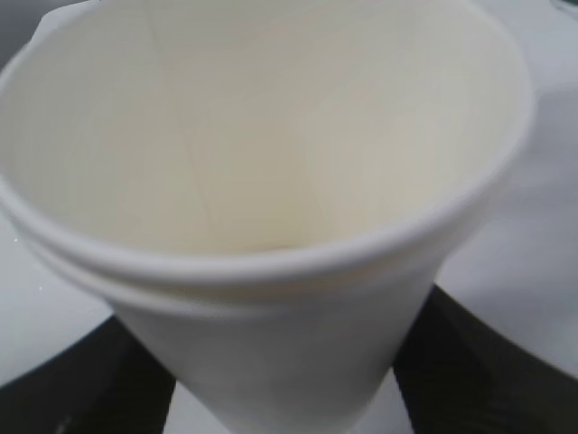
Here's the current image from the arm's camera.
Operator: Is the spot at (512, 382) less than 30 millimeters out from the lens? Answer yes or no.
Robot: no
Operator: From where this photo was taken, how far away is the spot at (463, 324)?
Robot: 84 millimeters
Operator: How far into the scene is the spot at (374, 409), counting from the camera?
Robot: 163 millimeters
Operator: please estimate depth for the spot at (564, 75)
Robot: 320 millimeters
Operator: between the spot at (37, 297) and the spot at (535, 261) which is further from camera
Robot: the spot at (37, 297)
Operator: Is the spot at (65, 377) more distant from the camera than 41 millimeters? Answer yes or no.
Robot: yes
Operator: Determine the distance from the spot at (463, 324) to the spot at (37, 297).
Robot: 228 millimeters
